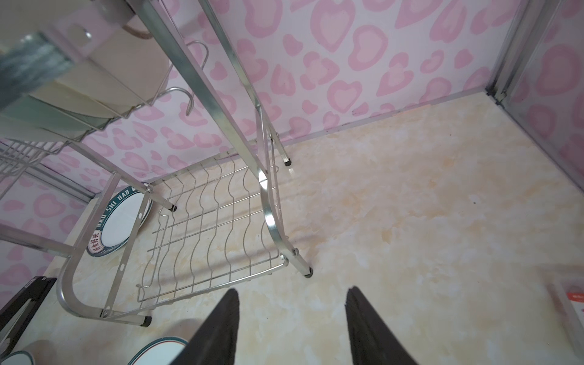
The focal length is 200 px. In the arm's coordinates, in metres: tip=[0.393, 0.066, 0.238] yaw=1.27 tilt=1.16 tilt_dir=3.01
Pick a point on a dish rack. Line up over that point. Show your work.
Dish rack: at (217, 240)
Going straight down, the gripper lands at: (349, 335)
Offset right in the image ≈ -0.236 m
Offset up in the image ≈ 0.155 m
Image right, in the arm's axes = (cos(yaw), sin(yaw)) = (cos(1.27), sin(1.27)) = (0.296, 0.955)
Image up, in the arm's axes = (-sin(yaw), cos(yaw)) = (-0.955, 0.296)
Move = offset right × image right + offset up × image up = -0.236 × (0.296, 0.955) + 0.155 × (-0.955, 0.296) = (-0.218, -0.179) m
New position = tip + move = (0.393, 0.066) + (-0.218, -0.179) = (0.175, -0.113) m
Distance to move = √((-0.218)² + (-0.179)²) = 0.282 m
Already lined up (within 0.02 m)? 0.282 ≥ 0.02, so no
